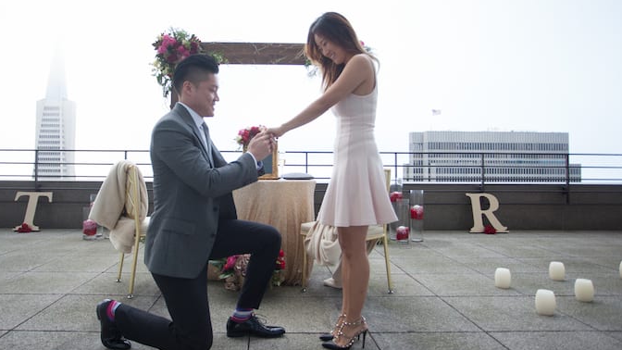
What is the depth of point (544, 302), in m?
2.557
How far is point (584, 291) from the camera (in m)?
2.842
